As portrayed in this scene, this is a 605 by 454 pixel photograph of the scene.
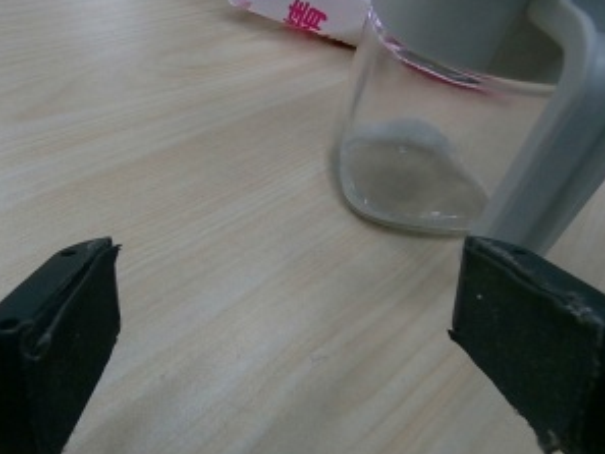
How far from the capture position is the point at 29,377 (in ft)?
0.190

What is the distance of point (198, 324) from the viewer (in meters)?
0.131

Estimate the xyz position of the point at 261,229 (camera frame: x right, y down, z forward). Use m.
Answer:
(-0.016, 0.001, 0.165)

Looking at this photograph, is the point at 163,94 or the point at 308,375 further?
the point at 163,94

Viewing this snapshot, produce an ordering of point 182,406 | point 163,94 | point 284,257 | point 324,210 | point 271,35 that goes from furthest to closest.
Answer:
point 271,35 → point 163,94 → point 324,210 → point 284,257 → point 182,406

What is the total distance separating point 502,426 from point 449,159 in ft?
0.416

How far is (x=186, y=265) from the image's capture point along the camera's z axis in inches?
5.76

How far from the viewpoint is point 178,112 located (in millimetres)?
209

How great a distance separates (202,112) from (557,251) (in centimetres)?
16.5

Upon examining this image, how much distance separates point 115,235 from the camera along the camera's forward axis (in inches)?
5.87

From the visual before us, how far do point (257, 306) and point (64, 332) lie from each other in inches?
3.08

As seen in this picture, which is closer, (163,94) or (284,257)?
(284,257)

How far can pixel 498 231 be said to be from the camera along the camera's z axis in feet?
0.424

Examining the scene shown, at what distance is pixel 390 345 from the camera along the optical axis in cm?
14.0

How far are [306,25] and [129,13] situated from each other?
118mm

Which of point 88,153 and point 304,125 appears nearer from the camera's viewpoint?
point 88,153

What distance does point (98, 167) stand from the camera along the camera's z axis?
0.564 feet

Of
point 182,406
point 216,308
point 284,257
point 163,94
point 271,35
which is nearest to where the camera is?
point 182,406

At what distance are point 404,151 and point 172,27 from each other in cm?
17.1

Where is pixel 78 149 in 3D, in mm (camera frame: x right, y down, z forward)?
(-95, -33, 178)

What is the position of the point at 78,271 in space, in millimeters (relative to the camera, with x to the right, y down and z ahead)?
(-40, 8, 75)

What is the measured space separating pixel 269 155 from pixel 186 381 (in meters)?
0.109

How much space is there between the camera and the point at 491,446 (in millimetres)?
124
